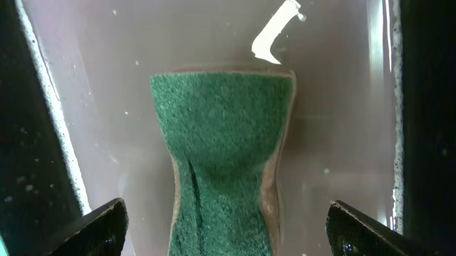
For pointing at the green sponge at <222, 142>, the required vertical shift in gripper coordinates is up.
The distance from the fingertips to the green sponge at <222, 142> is 3.0 cm.
